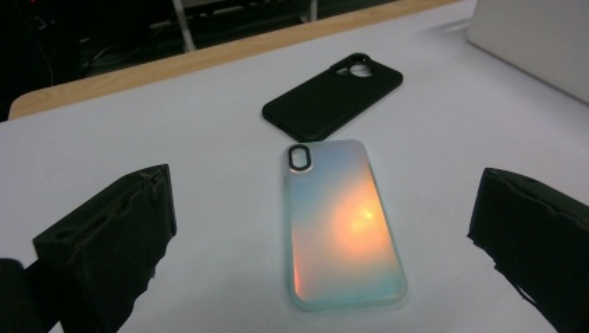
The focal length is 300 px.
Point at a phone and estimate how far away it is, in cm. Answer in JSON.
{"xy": [346, 274], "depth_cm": 20.5}
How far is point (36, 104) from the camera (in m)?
0.381
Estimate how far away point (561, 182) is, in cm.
25.5
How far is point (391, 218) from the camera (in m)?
0.236
